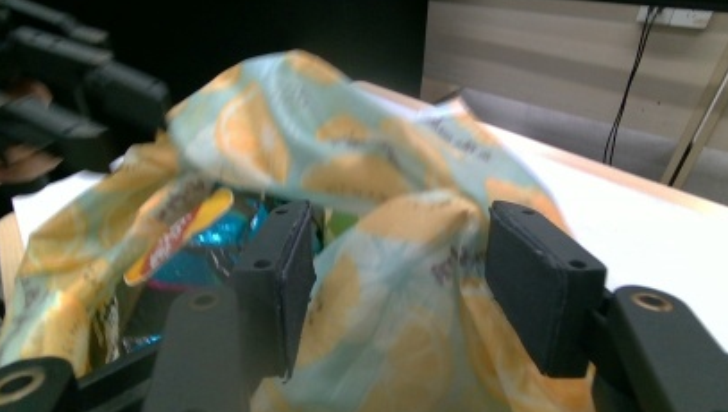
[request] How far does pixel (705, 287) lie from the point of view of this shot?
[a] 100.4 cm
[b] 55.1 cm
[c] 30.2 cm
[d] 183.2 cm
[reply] [c]
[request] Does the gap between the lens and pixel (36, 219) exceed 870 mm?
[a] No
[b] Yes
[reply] [a]
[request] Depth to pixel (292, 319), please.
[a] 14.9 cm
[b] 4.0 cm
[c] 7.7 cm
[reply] [c]
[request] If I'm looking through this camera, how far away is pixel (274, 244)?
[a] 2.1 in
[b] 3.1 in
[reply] [b]
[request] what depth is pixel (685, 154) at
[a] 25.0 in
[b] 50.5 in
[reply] [b]
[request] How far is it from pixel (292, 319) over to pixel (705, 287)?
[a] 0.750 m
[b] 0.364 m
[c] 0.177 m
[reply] [b]
